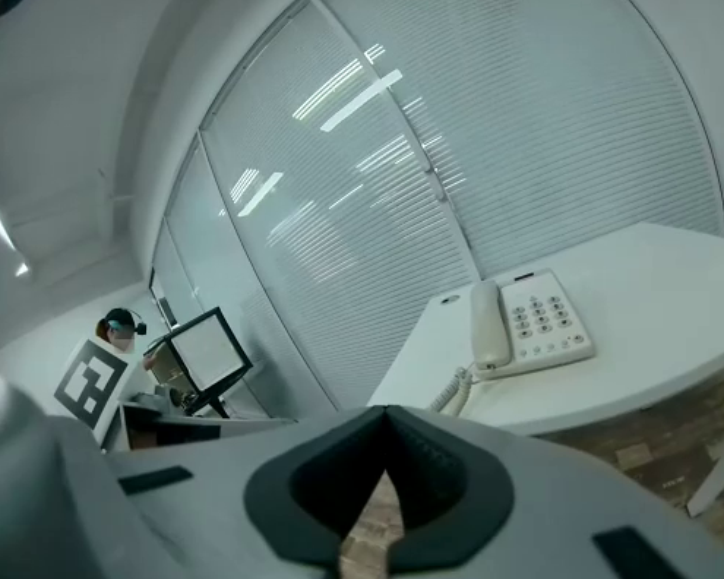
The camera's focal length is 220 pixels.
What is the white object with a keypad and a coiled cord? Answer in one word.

Telephone

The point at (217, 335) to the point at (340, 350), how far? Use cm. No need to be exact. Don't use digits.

Eighty-two centimetres

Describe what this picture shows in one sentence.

A gripper is in front of a white table with a corded telephone on it, in an office with glass partitions and blinds, while a person wearing a headset stands near a screen in the background.

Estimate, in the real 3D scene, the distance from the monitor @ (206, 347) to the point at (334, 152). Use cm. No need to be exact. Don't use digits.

One hundred thirty-five centimetres

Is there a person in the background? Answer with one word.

Yes

